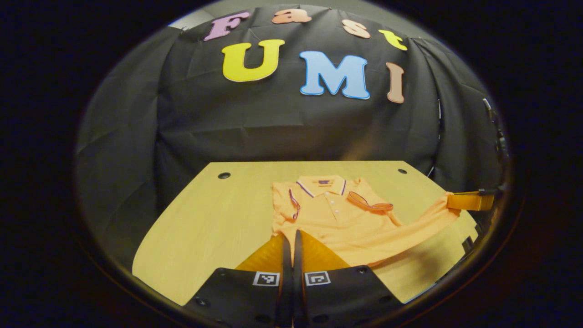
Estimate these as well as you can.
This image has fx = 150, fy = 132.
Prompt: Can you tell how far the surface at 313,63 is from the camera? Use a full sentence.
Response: The distance from the camera to the surface at 313,63 is 51.3 centimetres.

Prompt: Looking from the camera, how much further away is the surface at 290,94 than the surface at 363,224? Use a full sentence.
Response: The range offset of the surface at 290,94 beyond the surface at 363,224 is 28.7 centimetres.

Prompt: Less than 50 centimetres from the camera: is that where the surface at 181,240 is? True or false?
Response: true

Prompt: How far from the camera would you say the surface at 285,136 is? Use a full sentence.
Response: The surface at 285,136 is at a depth of 69.7 centimetres.

